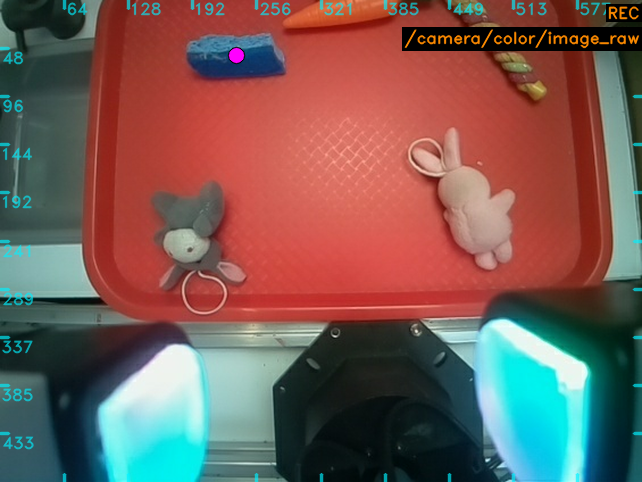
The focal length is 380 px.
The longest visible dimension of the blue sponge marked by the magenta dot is 73 mm.
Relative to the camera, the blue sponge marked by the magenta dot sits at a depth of 280 mm.
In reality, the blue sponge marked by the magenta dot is 32 mm wide.
